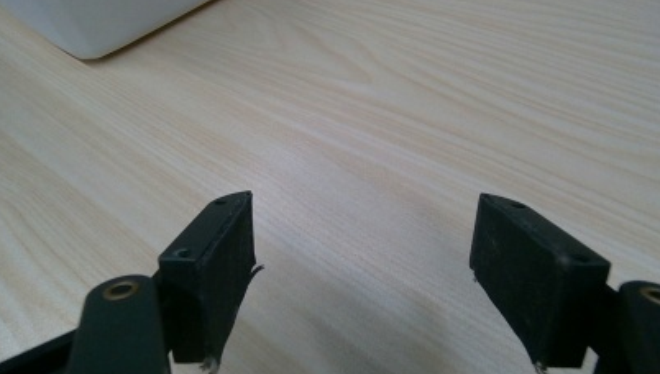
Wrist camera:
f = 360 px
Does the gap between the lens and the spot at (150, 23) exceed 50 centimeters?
no
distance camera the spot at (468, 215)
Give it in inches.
About 5.6 inches from the camera.
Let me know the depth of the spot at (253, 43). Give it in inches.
That's 8.2 inches.
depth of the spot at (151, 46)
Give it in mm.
The camera is 209 millimeters from the spot at (151, 46).
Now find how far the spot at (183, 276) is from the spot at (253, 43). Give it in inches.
The distance is about 7.0 inches.
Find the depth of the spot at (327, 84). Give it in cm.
Looks like 18.7 centimeters.
